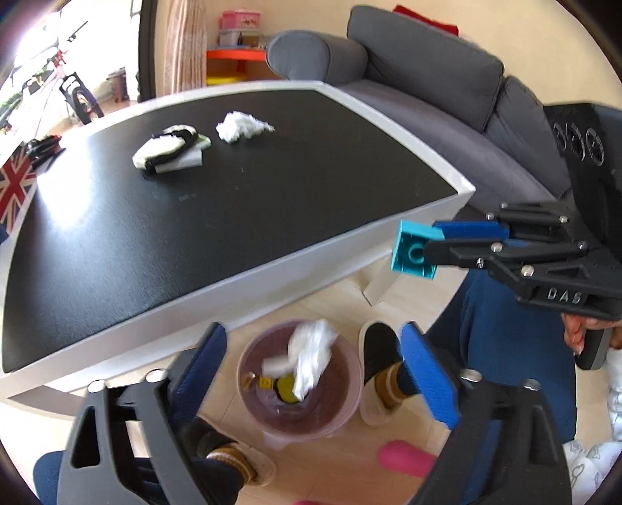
Pick the nearer of pixel <390, 404> and pixel <357, 91>. Tell me briefly. -> Pixel <390, 404>, by the look of it.
How much distance separates the camera from pixel <254, 189>? Tell me briefly. -> 223mm, roughly.
camera to pixel <170, 119> distance pls
Tell me briefly. -> Close to 302mm.
Measure the straight-line distance from pixel <462, 126> to pixel <189, 94>. Tell me briefly. -> Approximately 993mm.
How far away from the viewer does pixel <324, 112> sit? Tell me briefly. -> 389mm from the camera.
what depth is pixel <189, 94> at
Tell me briefly. -> Close to 381mm.
